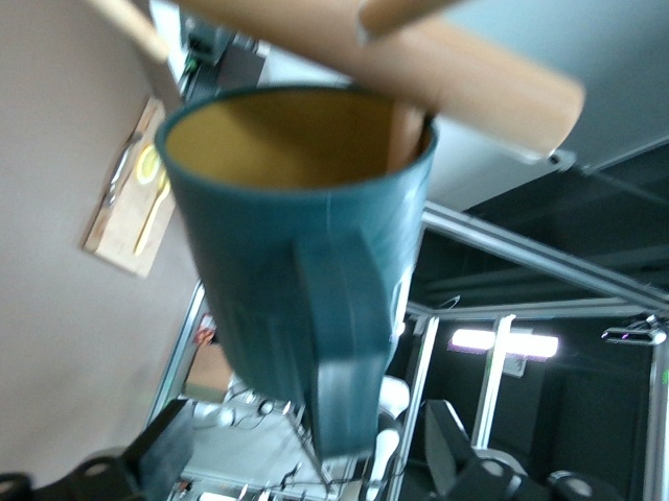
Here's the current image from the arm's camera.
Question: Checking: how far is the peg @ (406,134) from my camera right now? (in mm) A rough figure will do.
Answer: 125 mm

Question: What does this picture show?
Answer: A teal mug with a yellowish inside hangs on a wooden peg, with gripper fingers at the bottom edge and a metal frame and bright light in the background.

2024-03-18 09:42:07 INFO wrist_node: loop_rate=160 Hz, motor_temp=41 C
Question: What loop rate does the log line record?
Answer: The log line records a loop rate of 160 Hz.

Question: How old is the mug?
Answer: The photo can't show how old the mug is.

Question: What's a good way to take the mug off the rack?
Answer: Hold it firmly and ease it off the peg.

